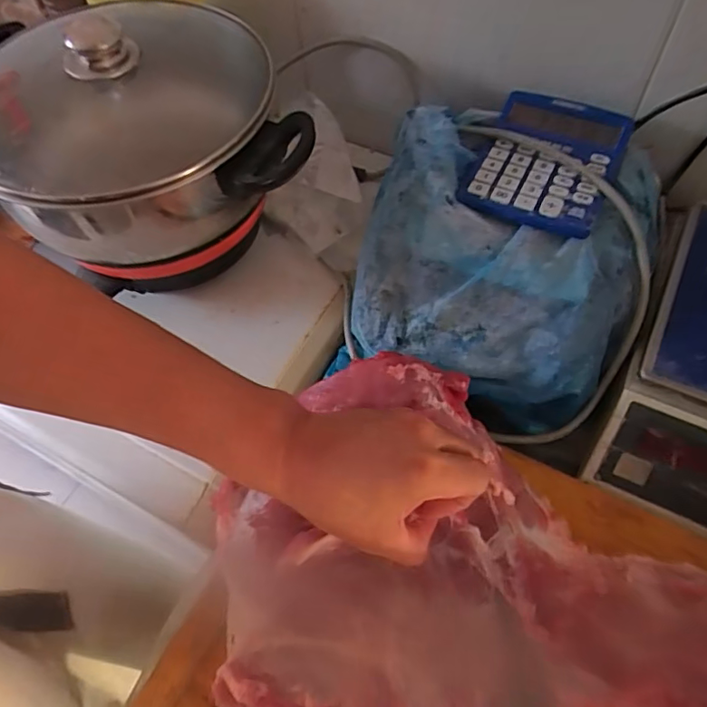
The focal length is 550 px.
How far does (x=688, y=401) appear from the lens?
0.46 meters

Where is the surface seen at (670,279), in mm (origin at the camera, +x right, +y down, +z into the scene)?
(288, -67, 499)

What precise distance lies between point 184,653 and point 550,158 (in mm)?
524

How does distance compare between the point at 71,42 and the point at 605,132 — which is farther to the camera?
the point at 605,132

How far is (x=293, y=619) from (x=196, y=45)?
56.7 centimetres

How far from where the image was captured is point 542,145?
51.3 cm

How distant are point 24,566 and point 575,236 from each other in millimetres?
537

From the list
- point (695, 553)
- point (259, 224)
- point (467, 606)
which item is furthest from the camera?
point (259, 224)

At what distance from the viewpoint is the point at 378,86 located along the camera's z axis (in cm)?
70.6

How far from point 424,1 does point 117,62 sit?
0.36 metres

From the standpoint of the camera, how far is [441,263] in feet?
1.65

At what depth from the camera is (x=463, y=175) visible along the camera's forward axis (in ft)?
1.67

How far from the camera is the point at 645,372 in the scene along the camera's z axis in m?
0.47

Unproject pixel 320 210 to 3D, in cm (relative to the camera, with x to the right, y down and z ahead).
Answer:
(-3.9, -16.9, 65.1)

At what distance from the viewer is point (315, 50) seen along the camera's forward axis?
67.8 centimetres

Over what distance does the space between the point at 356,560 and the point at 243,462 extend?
137 millimetres

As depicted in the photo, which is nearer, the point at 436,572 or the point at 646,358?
the point at 436,572

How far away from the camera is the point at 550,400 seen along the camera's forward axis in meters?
0.48

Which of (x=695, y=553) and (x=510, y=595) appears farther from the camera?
(x=695, y=553)

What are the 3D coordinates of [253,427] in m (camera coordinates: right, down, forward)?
(-0.059, 0.044, 0.325)

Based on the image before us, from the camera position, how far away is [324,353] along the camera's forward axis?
58.7 centimetres

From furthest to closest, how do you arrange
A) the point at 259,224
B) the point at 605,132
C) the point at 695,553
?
the point at 259,224, the point at 605,132, the point at 695,553

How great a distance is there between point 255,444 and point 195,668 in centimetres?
22.0
